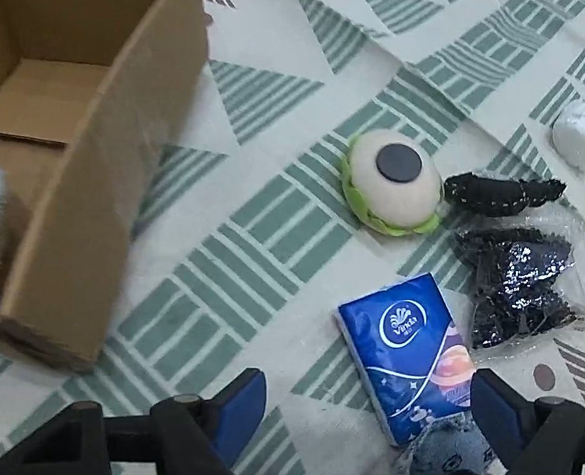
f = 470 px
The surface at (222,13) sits 0.311 metres from the camera.
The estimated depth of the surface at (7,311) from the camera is 0.123 metres.
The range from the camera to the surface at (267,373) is 0.212 metres.
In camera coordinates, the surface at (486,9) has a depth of 0.349 metres.
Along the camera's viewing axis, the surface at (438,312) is 0.211 metres out.
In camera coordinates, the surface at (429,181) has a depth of 0.233 metres.
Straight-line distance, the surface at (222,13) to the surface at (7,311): 0.264 metres.
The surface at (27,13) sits 0.248 metres from the camera.
